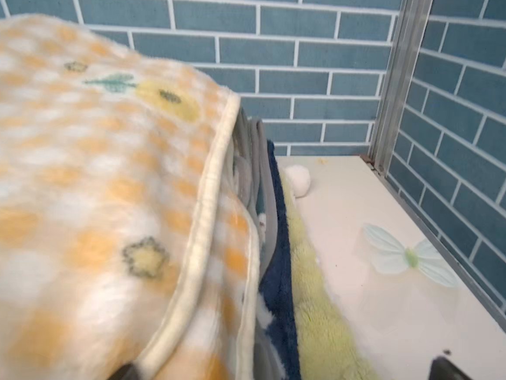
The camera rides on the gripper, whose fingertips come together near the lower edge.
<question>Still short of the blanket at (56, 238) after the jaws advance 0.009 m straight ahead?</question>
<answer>yes</answer>
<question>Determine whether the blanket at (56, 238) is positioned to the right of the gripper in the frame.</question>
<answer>no</answer>
